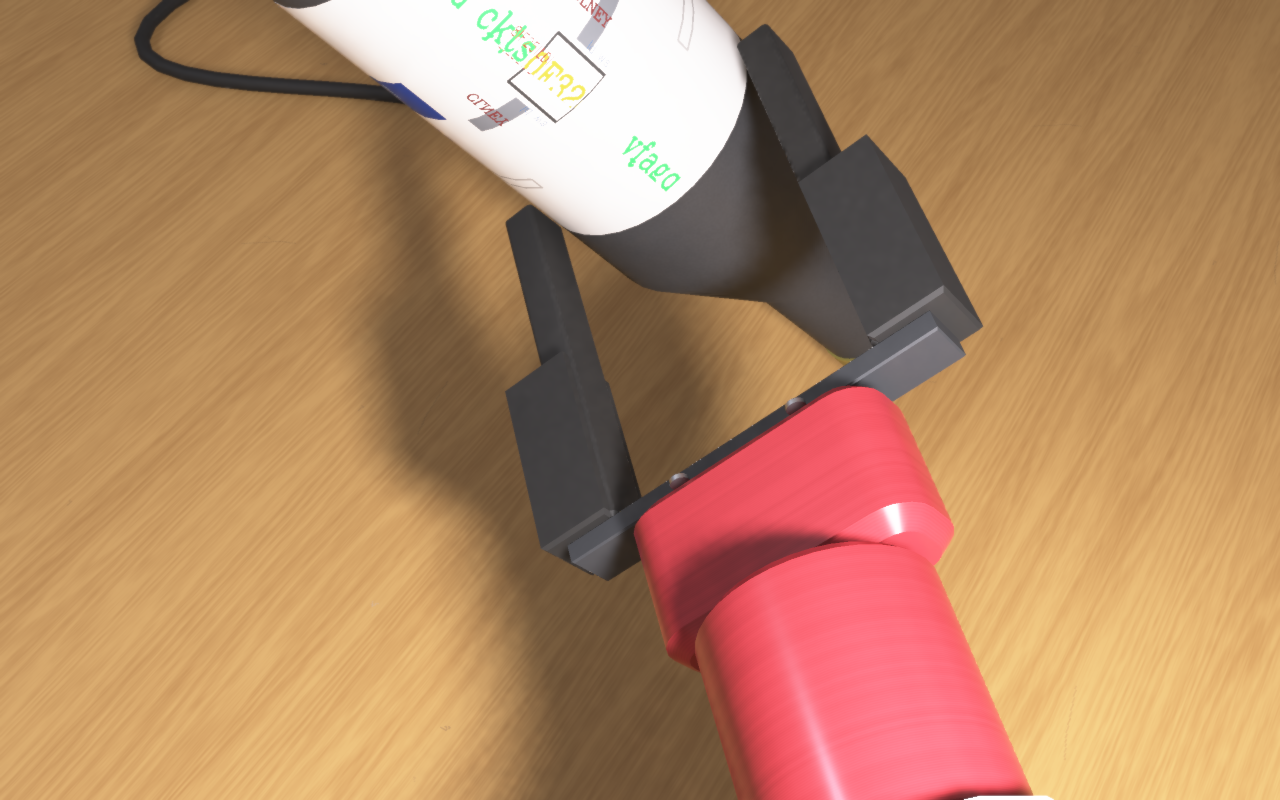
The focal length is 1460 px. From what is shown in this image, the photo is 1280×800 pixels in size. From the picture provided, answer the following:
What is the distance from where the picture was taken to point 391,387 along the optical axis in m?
0.54

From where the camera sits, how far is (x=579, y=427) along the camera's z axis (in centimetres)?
37.7

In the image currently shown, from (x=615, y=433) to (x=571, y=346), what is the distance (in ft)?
0.09

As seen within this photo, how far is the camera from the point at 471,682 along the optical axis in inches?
18.08

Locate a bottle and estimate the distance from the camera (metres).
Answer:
[614,137], 0.384 metres

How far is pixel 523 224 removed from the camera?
430 millimetres

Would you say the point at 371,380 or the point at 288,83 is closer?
the point at 371,380

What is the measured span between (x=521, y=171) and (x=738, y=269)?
0.250 feet

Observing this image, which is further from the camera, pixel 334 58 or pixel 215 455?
pixel 334 58

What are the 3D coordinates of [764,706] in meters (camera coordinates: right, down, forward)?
(0.024, 0.060, 0.288)

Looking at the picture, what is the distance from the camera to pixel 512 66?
14.13 inches

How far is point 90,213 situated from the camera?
597 mm

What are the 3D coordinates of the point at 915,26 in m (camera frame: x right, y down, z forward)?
(0.131, -0.178, 0.697)

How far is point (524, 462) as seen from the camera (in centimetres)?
38.4

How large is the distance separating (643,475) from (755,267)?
0.350 ft

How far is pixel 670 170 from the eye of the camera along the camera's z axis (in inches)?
15.66

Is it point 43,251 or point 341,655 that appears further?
point 43,251

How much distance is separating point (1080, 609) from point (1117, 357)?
12.0 cm
